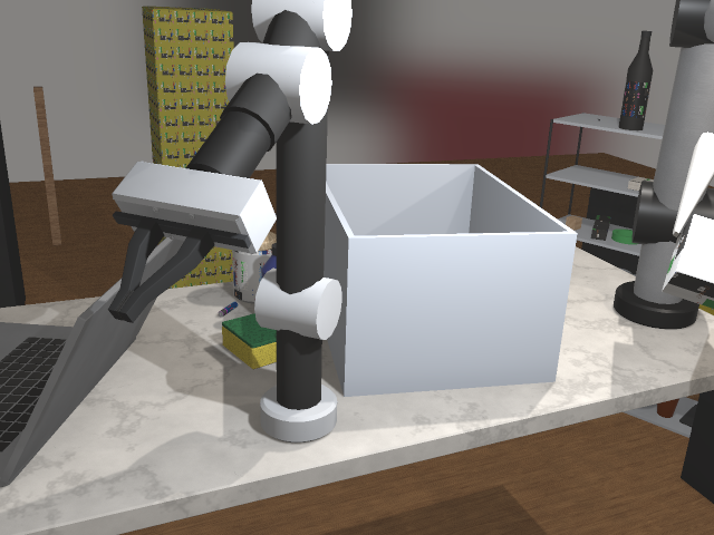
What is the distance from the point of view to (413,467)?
216.0 centimetres

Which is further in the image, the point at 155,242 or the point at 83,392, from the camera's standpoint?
the point at 83,392

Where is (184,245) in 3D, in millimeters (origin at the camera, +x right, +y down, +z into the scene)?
(-132, -17, 559)

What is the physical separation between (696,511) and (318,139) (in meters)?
1.81

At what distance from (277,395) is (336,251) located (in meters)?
0.22

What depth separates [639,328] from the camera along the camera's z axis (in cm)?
116.6

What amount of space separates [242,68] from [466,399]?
51.9cm

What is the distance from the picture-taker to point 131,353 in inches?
40.87

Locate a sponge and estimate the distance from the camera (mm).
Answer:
[250, 341], 998 mm

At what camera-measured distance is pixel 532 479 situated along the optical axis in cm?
211.4

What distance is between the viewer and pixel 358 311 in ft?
2.95

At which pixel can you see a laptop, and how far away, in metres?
[9, 381], 0.933 metres

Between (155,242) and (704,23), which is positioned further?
(704,23)

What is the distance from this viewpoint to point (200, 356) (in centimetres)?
103.7

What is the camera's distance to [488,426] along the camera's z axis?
886 millimetres

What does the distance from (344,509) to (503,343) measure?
1.19 m

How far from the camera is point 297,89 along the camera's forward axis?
2.115ft

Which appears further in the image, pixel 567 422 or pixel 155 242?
pixel 567 422

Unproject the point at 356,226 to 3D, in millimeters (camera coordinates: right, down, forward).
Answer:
(-1, -73, 1276)
